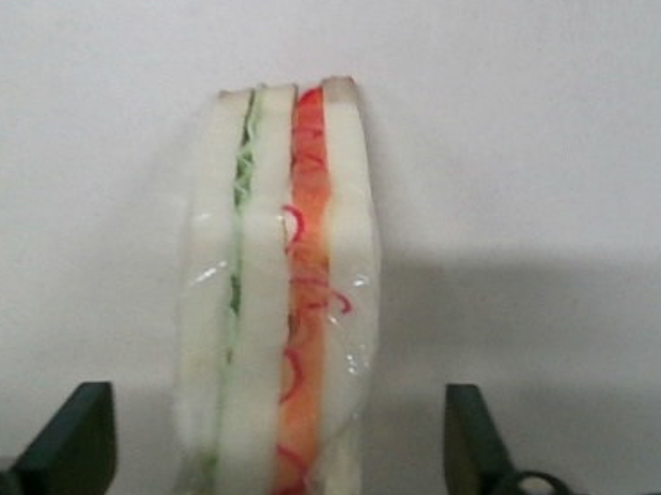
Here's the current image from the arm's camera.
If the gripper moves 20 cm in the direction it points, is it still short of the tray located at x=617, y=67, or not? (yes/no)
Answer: no
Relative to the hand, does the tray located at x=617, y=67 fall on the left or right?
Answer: right
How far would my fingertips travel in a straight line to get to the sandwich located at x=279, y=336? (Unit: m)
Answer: 0.017 m
